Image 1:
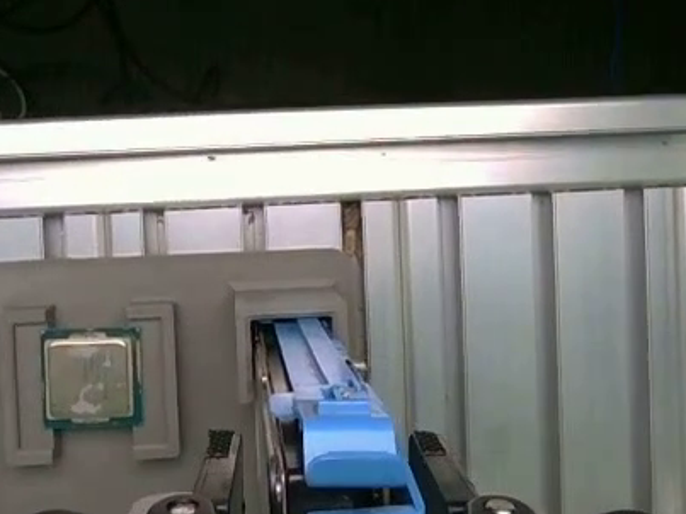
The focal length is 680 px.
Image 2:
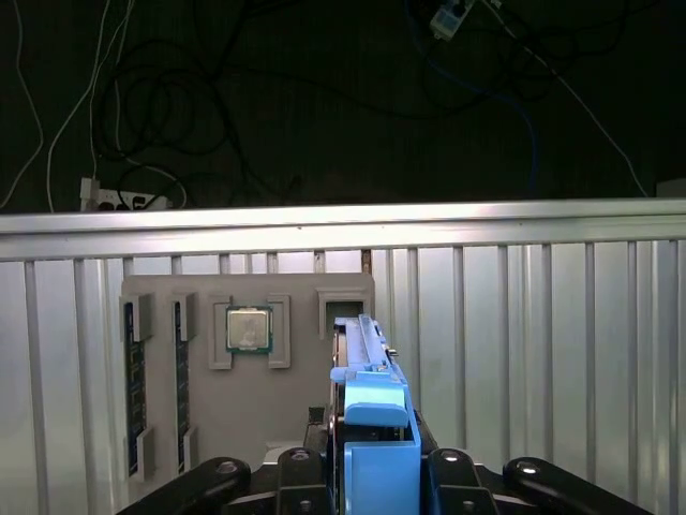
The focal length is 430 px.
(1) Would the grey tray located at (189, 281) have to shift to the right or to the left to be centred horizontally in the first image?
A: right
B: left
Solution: A
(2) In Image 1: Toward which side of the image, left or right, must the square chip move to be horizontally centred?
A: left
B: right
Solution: B
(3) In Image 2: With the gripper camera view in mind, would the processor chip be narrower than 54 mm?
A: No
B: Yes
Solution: B
